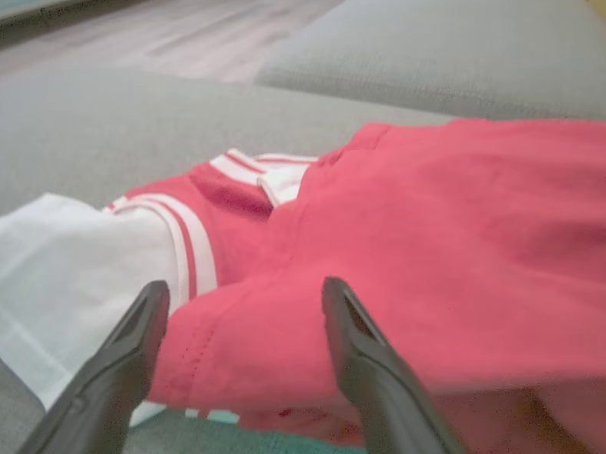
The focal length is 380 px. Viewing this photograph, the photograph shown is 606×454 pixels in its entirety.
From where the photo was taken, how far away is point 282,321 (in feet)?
0.389

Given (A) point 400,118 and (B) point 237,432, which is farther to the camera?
(A) point 400,118

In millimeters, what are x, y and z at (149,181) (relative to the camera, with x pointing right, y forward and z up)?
(-103, 247, 31)

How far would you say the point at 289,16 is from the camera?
7.695 feet

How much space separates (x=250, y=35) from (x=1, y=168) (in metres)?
1.963

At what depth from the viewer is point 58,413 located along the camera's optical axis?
60 millimetres

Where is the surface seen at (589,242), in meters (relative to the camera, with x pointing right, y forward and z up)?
(0.094, 0.140, -0.006)

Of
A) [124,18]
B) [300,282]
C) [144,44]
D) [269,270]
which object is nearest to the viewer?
[300,282]

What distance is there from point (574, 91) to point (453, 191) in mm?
474

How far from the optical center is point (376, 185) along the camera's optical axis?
163 millimetres

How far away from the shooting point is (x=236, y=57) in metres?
1.724

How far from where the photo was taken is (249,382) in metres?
0.110

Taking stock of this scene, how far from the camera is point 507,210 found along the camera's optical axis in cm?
14.6

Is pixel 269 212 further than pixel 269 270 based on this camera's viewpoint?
Yes

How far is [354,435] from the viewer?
134 mm

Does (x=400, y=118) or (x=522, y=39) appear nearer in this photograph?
(x=400, y=118)

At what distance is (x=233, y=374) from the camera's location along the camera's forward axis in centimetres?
11.2

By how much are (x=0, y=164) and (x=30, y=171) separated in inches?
1.30

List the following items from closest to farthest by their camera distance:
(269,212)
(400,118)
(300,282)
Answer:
1. (300,282)
2. (269,212)
3. (400,118)

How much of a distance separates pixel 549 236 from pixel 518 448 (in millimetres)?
72

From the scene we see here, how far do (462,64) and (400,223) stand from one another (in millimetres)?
492

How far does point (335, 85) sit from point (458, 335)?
50.9cm

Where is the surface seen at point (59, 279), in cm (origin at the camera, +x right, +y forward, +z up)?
(-10.2, 14.5, -2.2)
